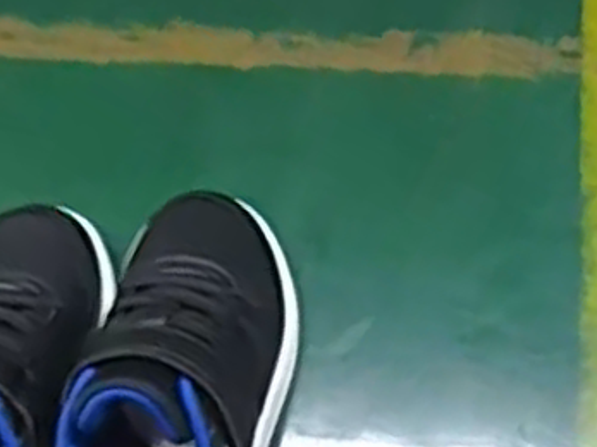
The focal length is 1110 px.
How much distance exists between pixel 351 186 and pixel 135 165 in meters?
0.10

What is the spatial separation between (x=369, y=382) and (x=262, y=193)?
111 millimetres

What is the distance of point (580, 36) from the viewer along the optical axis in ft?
1.85

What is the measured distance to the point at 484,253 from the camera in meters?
0.52

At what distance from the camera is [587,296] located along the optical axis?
499 millimetres

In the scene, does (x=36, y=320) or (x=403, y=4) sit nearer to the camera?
(x=36, y=320)

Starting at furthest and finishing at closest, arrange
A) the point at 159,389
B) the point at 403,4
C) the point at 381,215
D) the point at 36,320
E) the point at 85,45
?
1. the point at 403,4
2. the point at 85,45
3. the point at 381,215
4. the point at 36,320
5. the point at 159,389

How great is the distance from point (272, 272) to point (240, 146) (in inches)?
3.31

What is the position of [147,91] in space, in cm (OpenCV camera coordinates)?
(-7.5, -6.6, 57.6)

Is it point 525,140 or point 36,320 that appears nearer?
point 36,320

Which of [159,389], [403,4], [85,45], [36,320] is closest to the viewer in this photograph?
[159,389]

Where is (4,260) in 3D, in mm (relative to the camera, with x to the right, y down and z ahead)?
(-127, 17, 499)

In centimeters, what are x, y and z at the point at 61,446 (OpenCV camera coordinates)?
(-8.8, 8.3, 42.0)

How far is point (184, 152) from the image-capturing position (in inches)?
21.89

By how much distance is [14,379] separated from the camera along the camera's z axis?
1.431 ft

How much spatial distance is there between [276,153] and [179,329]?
0.475ft

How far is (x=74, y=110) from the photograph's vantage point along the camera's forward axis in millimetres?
570

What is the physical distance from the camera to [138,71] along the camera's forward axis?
0.58m

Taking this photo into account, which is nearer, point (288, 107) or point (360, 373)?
point (360, 373)

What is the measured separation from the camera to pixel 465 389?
0.49 meters

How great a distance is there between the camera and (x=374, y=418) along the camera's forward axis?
0.49 meters

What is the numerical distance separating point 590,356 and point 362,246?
0.396 feet

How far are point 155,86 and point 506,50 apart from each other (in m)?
0.18
